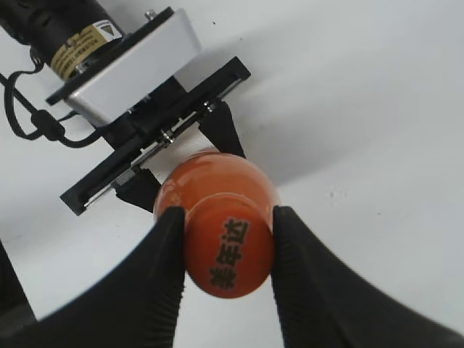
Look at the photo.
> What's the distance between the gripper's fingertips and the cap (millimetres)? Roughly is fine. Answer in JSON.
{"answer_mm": 13}
